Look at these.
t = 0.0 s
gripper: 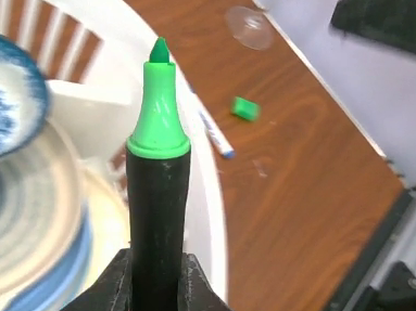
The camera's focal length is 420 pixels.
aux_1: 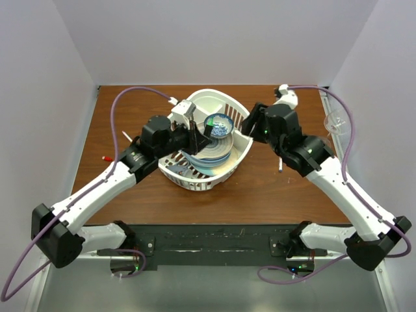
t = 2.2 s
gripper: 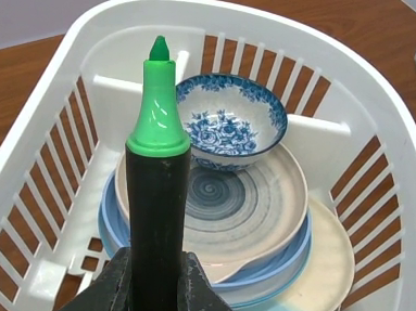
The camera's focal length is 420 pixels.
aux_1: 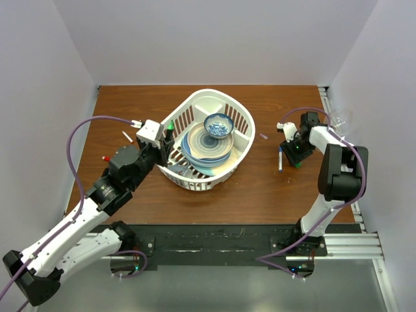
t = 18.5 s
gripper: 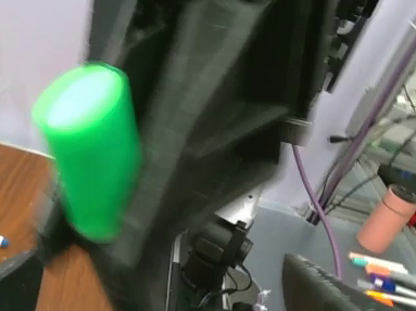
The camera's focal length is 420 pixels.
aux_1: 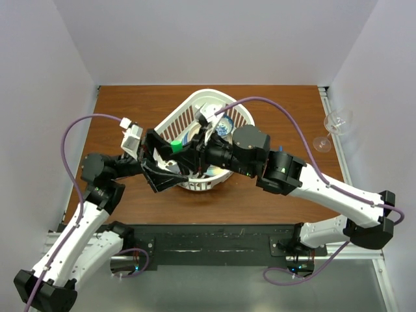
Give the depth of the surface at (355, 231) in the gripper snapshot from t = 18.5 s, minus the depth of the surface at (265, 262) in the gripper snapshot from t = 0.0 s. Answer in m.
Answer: 0.451 meters
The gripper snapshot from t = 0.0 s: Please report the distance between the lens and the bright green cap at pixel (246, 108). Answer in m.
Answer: 0.574 meters
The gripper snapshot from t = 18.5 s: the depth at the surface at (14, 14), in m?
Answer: 0.751 meters
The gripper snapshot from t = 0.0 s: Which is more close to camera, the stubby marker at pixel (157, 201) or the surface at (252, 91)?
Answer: the stubby marker at pixel (157, 201)
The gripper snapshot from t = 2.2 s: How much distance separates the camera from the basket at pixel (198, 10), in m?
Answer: 0.454 meters
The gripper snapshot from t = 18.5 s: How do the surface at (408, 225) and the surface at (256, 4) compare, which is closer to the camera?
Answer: the surface at (256, 4)
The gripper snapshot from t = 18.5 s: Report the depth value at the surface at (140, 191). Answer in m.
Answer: 0.100 meters
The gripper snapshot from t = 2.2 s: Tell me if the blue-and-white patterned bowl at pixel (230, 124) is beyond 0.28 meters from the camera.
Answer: yes
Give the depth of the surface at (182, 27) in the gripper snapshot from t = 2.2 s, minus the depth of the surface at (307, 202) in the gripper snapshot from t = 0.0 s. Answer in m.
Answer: -0.104 meters
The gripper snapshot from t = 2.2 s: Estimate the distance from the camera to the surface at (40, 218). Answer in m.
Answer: 0.402 meters
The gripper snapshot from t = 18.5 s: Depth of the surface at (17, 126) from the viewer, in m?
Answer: 0.855 meters
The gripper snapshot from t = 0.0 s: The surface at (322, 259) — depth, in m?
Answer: 0.540 meters
